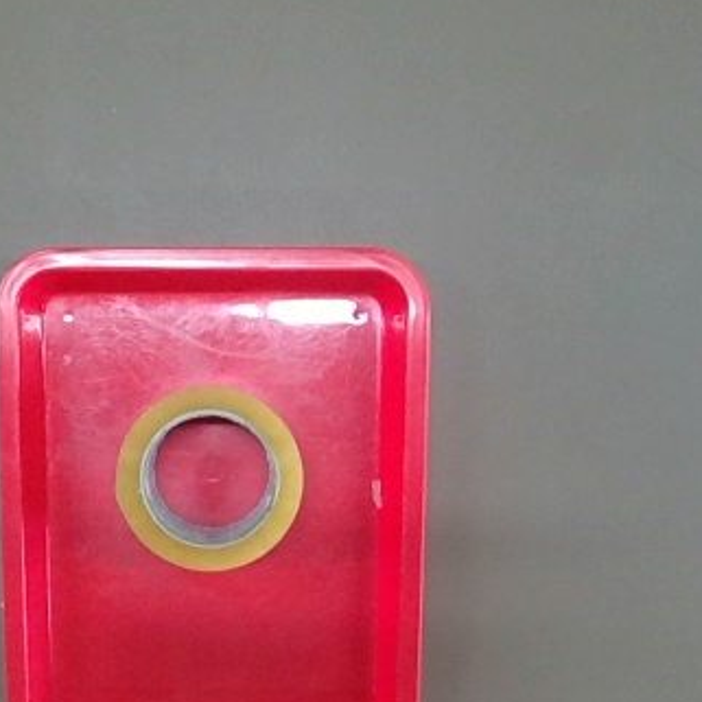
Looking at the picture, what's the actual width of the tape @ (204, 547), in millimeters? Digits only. 111
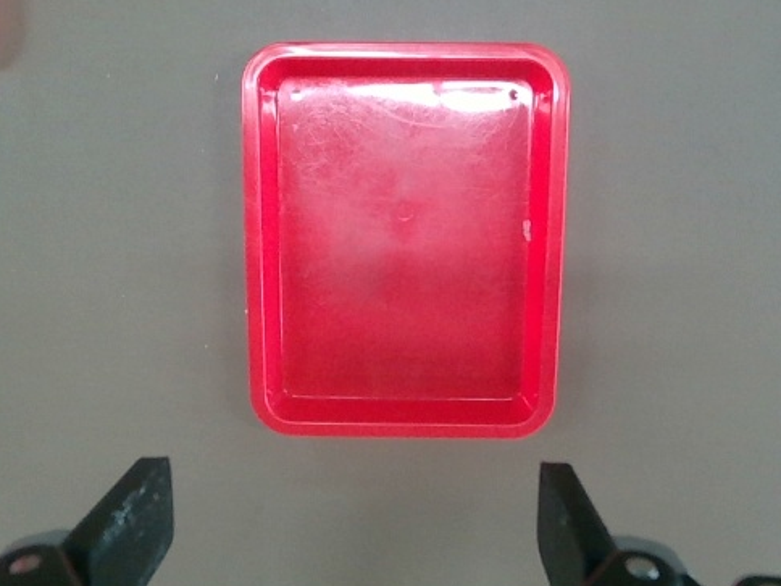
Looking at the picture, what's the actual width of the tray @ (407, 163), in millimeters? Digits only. 265
